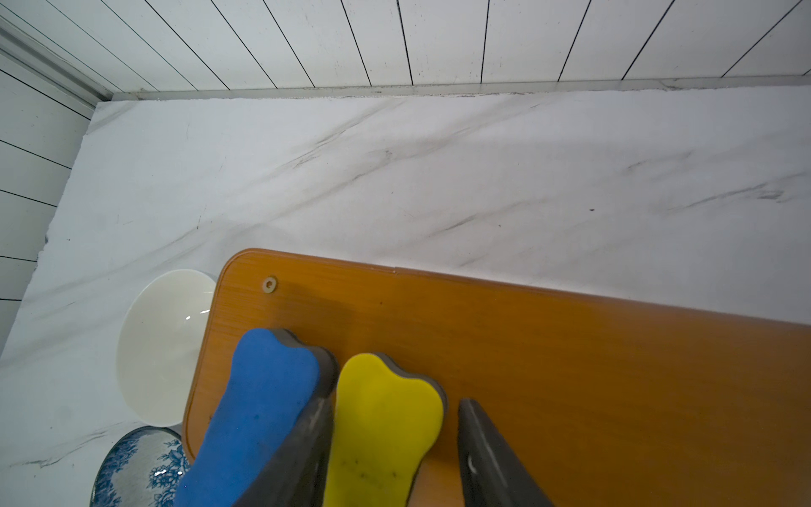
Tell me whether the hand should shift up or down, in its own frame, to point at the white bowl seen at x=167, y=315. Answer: Down
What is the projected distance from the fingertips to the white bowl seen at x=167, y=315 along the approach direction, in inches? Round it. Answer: 6 in
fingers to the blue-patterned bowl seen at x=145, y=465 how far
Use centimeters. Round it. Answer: 31 cm
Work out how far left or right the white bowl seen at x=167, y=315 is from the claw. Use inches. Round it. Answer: Left: 9 in
